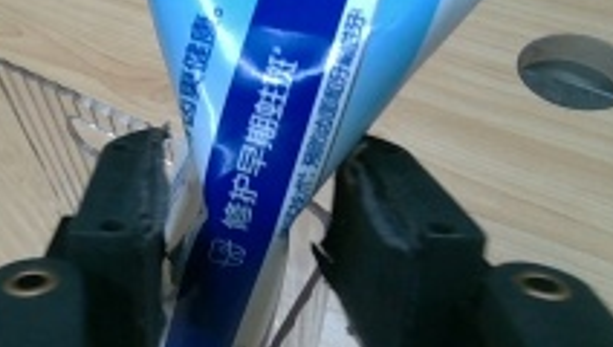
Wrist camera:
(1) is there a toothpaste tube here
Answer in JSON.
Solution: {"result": true}
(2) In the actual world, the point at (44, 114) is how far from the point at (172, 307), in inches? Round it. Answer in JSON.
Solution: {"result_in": 4}
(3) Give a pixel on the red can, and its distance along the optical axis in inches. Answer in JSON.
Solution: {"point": null, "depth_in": null}
